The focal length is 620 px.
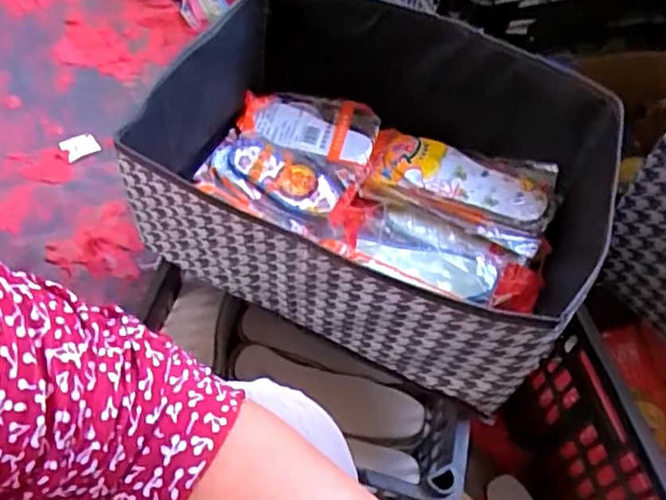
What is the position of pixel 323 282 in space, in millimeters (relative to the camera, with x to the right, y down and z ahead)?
(-9, 27, 519)

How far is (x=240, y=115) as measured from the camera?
2.513 feet

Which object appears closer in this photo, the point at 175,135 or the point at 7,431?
the point at 7,431

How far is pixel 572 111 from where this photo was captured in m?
0.671

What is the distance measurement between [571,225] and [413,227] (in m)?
0.162

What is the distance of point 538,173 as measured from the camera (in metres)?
0.720

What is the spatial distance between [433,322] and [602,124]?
1.036 feet

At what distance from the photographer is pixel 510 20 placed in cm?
85.0

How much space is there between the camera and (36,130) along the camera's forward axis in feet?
3.810

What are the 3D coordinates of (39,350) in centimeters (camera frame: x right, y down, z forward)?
(-11.5, 3.9, 23.0)

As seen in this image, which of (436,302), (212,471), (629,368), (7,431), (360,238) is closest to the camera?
(7,431)

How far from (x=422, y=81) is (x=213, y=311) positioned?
1.158ft

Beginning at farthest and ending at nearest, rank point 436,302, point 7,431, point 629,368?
point 629,368
point 436,302
point 7,431

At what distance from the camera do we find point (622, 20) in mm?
943

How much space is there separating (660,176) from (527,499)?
0.417m

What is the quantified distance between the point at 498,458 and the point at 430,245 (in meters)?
0.334

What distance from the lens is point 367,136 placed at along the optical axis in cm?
76.8

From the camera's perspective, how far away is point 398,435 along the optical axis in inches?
27.51

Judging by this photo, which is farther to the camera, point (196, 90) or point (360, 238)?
point (360, 238)

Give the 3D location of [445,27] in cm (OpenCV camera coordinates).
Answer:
(11.8, -23.5, 67.7)

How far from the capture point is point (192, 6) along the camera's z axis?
4.824ft

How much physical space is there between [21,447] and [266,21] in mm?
587

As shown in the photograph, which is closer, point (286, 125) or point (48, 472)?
point (48, 472)
